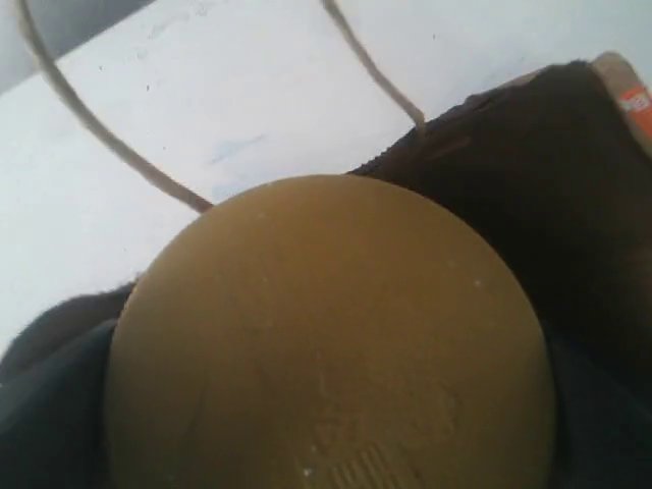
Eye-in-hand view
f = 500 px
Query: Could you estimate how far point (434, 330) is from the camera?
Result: 7.9 cm
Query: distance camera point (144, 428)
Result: 7.8 cm
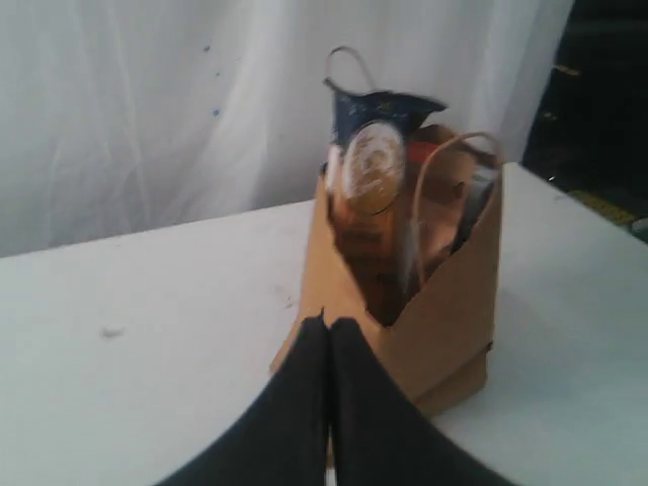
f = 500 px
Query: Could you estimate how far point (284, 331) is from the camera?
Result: 64.8 cm
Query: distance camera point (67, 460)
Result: 48.4 cm
